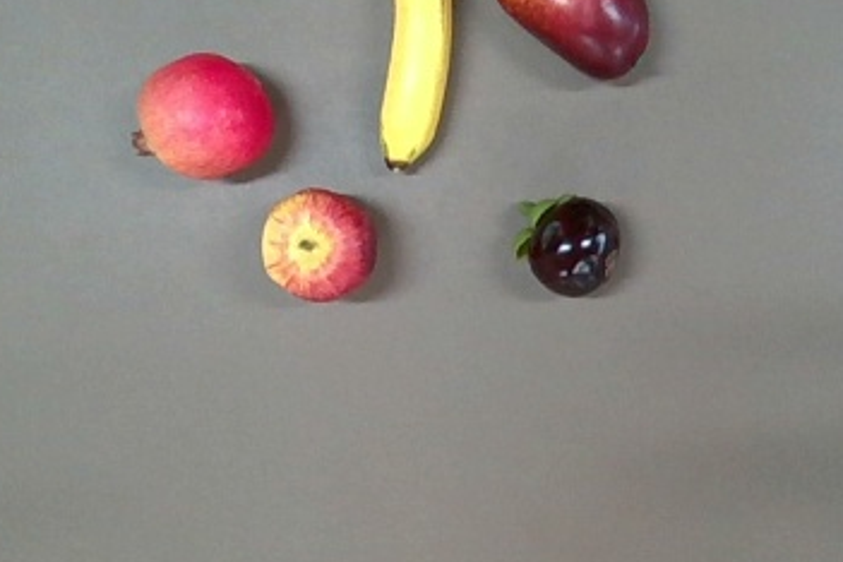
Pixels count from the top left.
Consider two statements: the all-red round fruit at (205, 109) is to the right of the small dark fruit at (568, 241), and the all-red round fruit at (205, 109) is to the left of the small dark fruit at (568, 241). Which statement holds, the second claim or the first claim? The second claim
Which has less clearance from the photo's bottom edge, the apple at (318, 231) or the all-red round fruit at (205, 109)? The apple
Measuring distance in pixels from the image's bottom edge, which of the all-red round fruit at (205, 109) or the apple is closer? The apple
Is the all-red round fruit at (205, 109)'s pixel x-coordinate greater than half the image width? No
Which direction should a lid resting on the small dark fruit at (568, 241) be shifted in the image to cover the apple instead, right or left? Left
